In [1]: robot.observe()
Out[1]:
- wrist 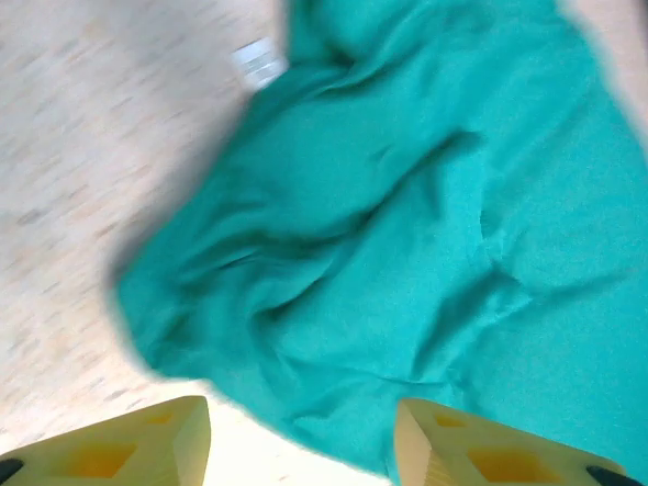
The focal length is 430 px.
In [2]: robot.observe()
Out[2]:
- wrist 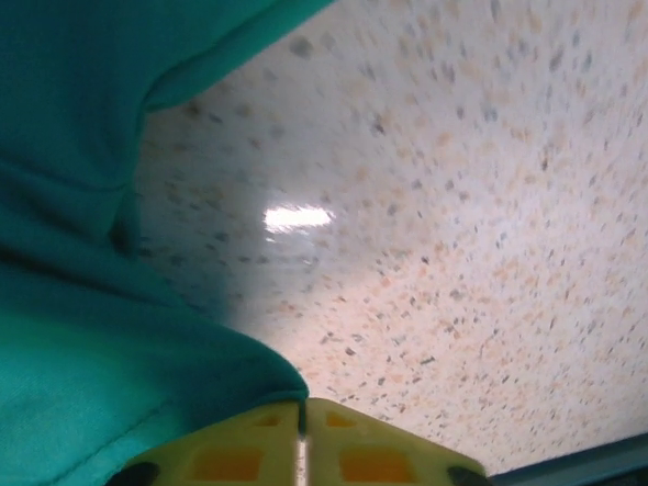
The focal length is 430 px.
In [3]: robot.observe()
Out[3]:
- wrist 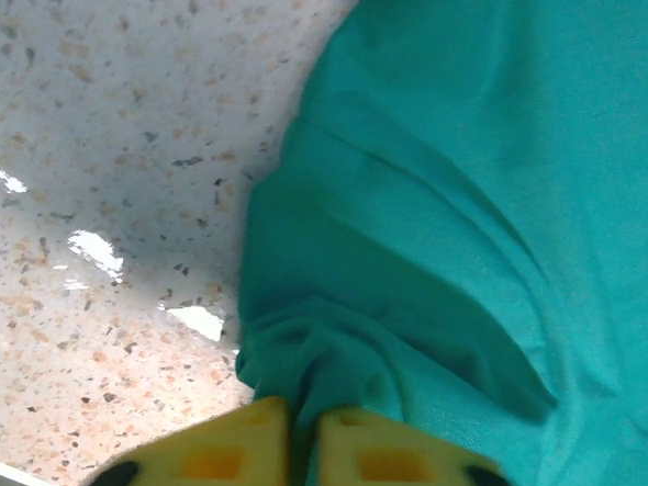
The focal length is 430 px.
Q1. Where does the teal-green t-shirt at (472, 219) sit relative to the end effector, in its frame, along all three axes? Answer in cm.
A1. right by 4.8 / up by 2.9 / forward by 4.6

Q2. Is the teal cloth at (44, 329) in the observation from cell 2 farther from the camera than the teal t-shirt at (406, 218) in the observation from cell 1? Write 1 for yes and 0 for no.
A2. 0

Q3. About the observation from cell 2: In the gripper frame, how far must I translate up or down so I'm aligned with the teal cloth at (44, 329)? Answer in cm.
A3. up by 2.3

